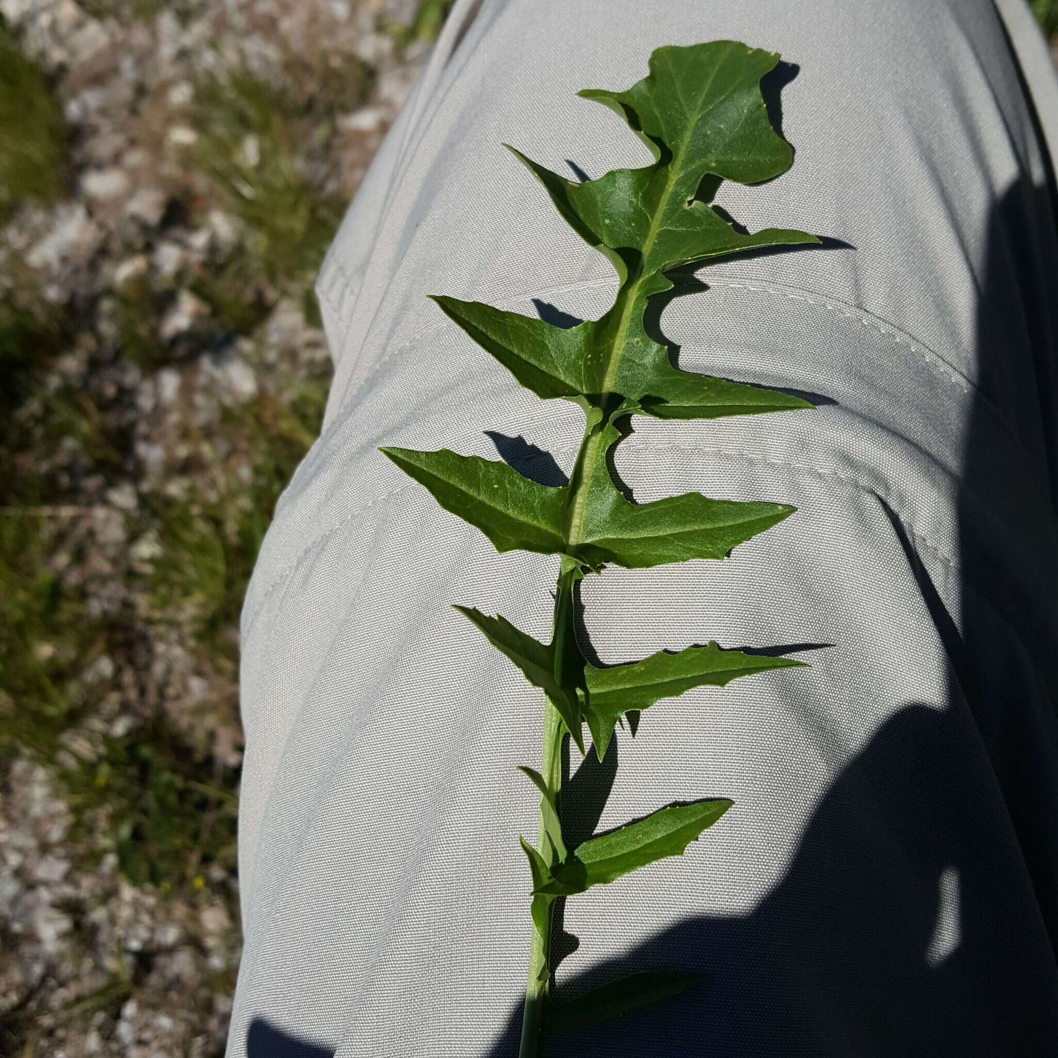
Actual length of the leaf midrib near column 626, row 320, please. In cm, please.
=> 12.3 centimeters
